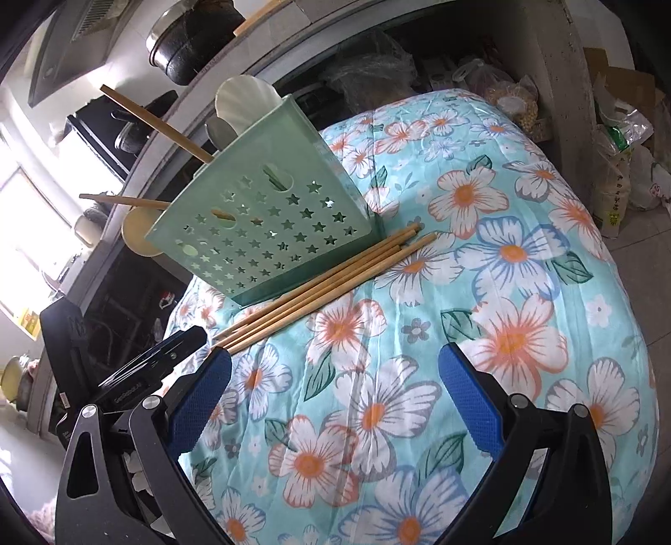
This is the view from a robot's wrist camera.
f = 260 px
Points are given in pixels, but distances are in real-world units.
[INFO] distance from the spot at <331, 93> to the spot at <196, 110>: 0.505 m
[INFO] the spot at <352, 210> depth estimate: 0.192 m
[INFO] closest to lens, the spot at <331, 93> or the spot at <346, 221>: The spot at <346, 221>
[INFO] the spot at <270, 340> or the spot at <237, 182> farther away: The spot at <270, 340>
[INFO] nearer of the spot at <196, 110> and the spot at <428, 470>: The spot at <428, 470>
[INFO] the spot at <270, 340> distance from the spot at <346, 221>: 0.124 m
